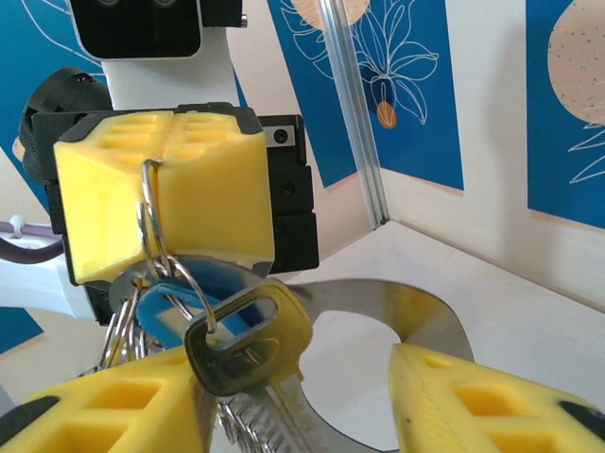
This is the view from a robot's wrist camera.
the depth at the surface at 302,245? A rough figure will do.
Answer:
155 millimeters.
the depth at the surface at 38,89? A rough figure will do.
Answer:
192 millimeters.
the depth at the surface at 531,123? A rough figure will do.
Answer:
515 millimeters.
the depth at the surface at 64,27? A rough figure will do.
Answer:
580 millimeters.
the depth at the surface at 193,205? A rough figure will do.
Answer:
74 millimeters.
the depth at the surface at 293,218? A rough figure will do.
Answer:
153 millimeters.
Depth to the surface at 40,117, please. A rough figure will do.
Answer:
128 millimeters.
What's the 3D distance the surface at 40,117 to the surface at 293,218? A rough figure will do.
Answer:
98 millimeters.
